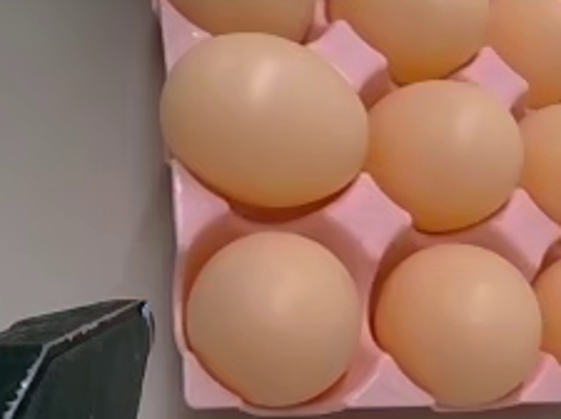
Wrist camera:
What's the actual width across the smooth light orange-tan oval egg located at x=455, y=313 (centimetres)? 4.0
